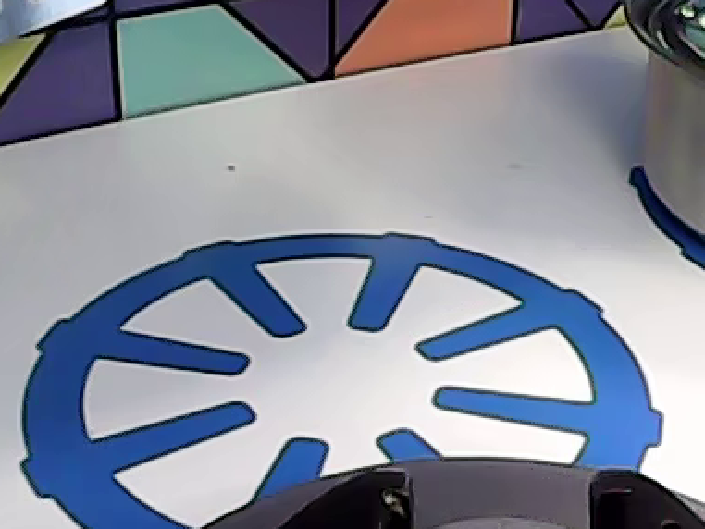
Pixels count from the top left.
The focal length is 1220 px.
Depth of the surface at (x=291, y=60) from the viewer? 34.4 cm
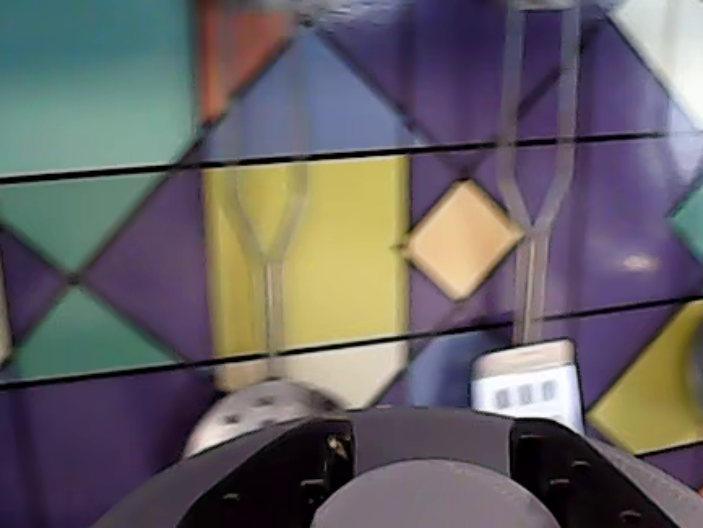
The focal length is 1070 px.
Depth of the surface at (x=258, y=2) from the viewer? 29.6 cm
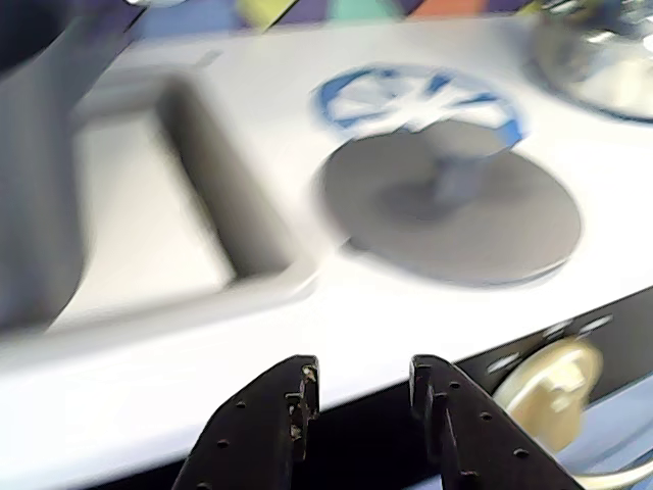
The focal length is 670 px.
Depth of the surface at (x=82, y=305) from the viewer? 22.3 cm
